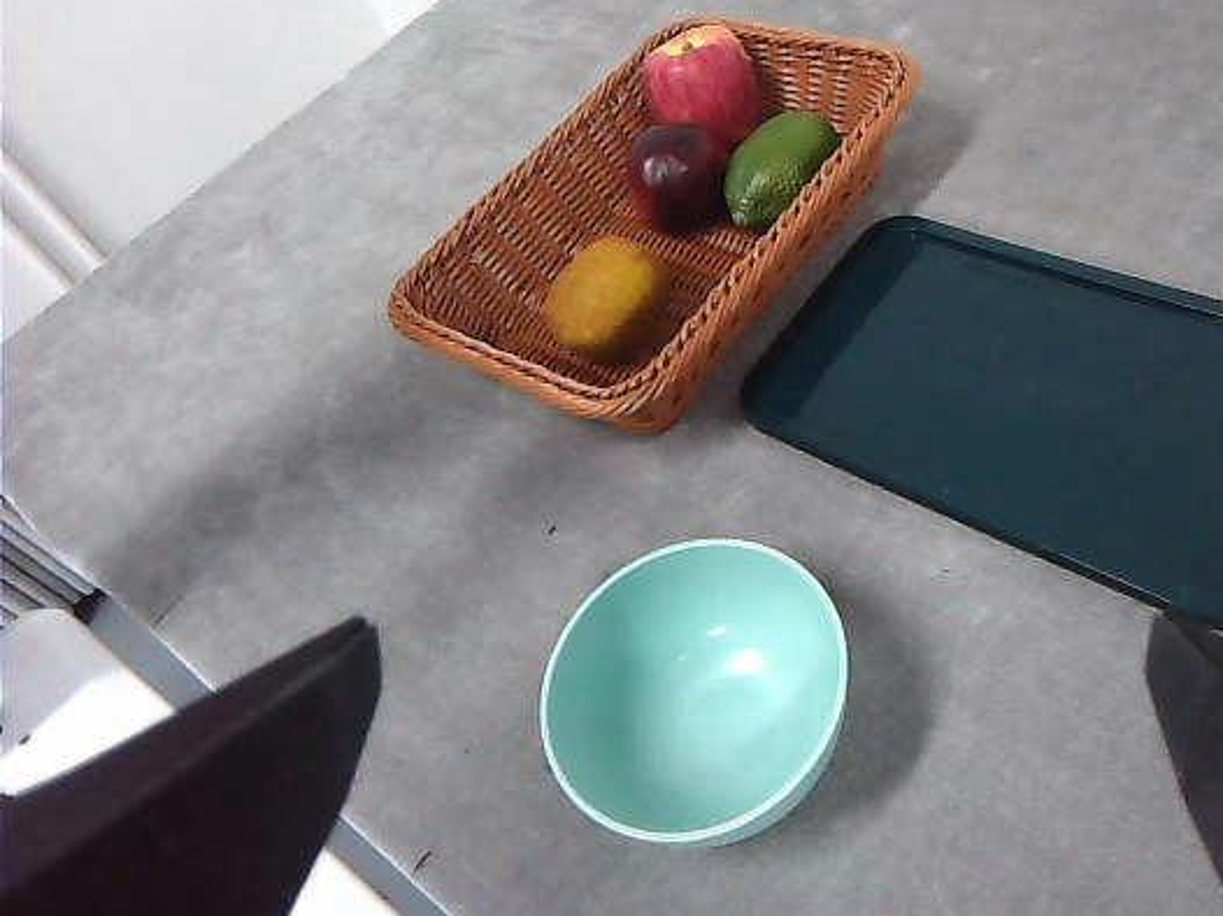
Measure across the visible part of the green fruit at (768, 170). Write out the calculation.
Real span ≈ 7.5 cm
Opposite edges: (728, 212), (823, 116)
Apparent span = √((823 - 728)² + (212 - 116)²) = 135 px
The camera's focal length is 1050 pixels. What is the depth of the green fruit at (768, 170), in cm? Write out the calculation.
Distance = focal length × real span / apparent span = 1050 × 7.5 / 135 = 58.3 cm
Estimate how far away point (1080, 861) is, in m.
0.375
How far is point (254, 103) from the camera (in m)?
1.366
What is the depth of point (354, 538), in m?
0.545
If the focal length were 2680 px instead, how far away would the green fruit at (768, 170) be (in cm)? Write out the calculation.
Distance = focal length × real span / apparent span = 2680 × 7.5 / 135 = 148.9 cm
